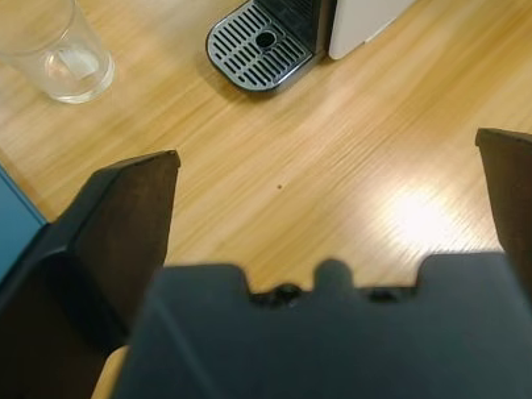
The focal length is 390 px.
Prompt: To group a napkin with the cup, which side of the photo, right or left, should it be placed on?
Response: left

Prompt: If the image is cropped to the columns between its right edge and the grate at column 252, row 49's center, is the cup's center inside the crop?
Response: no

